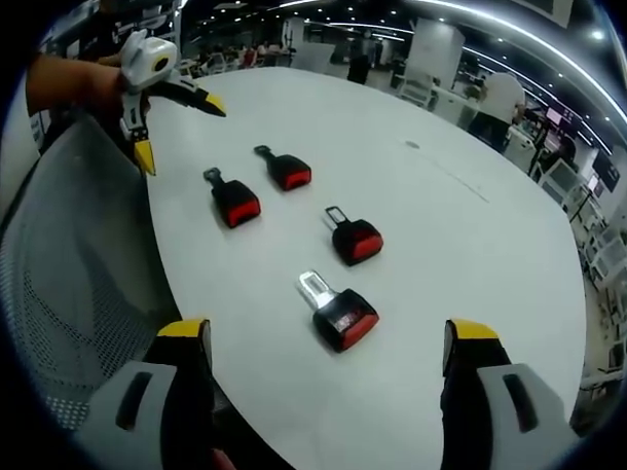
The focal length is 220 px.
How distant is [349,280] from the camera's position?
24.9cm

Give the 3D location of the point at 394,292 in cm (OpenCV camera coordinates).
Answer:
(9.7, 7.0, 24.3)

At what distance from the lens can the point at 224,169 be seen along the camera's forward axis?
0.367 meters

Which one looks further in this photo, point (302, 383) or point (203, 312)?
point (203, 312)

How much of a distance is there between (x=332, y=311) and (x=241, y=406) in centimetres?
13.0

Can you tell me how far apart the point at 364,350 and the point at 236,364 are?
0.412 feet

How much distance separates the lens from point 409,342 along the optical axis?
0.656 ft

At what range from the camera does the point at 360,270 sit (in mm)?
260

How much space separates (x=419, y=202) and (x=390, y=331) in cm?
26.8

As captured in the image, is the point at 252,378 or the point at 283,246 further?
the point at 283,246

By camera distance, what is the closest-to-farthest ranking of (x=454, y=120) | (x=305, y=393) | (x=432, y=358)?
(x=305, y=393)
(x=432, y=358)
(x=454, y=120)

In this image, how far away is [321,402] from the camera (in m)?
0.154

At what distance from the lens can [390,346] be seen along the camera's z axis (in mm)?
197

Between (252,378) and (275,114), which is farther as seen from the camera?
(275,114)

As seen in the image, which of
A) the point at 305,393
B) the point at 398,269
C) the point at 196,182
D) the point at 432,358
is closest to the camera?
the point at 305,393

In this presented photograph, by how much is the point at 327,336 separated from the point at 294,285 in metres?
0.071

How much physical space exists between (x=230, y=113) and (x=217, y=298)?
57.6 centimetres

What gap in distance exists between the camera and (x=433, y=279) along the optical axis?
261 mm

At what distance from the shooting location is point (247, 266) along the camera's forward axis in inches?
9.67

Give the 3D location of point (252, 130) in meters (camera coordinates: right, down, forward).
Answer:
(-0.153, -0.259, 0.481)

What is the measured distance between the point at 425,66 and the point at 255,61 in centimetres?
295.4

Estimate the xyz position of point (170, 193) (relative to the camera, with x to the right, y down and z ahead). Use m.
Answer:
(-0.246, -0.069, 0.310)

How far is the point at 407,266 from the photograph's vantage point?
0.271 meters
